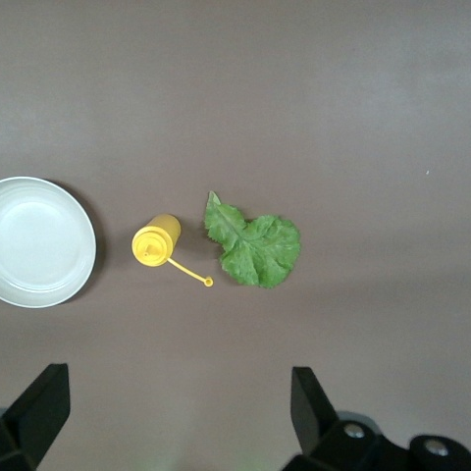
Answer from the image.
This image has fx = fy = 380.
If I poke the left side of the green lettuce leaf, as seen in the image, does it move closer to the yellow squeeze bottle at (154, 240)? No
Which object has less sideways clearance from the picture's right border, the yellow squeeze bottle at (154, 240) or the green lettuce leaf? The green lettuce leaf
